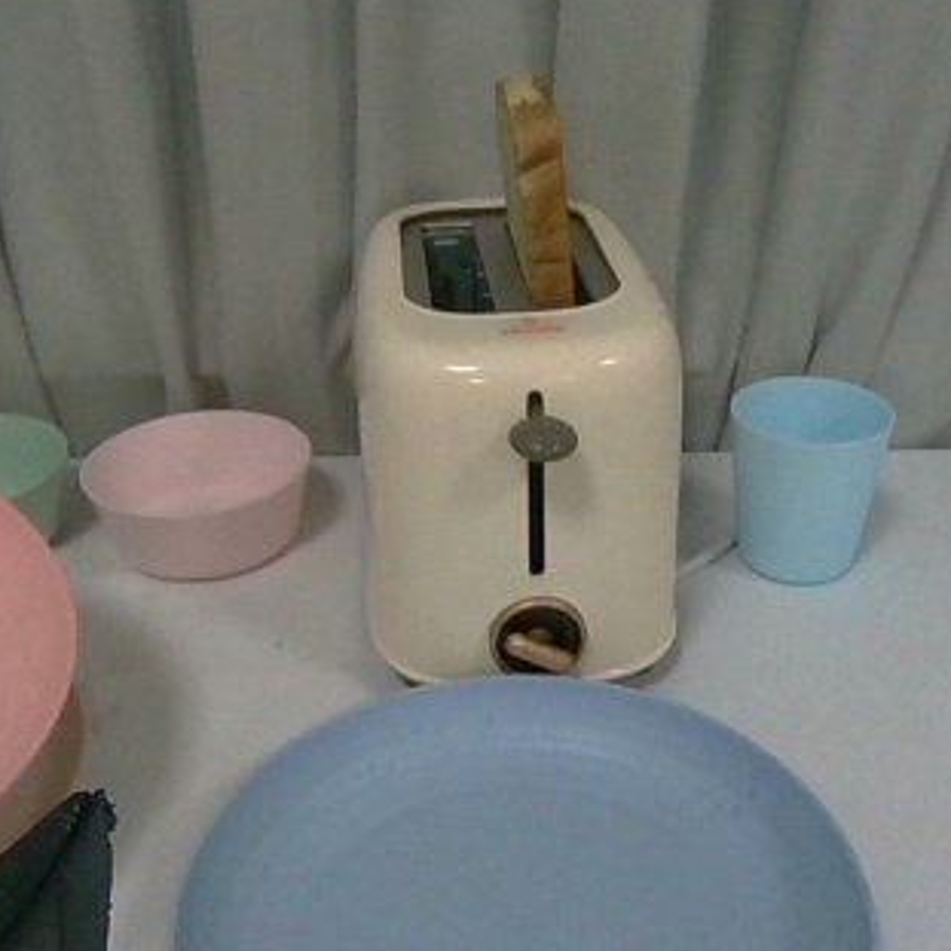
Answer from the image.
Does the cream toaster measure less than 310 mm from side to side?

Yes

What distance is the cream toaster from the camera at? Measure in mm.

447 mm or so.

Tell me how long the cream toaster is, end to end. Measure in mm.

About 182 mm.

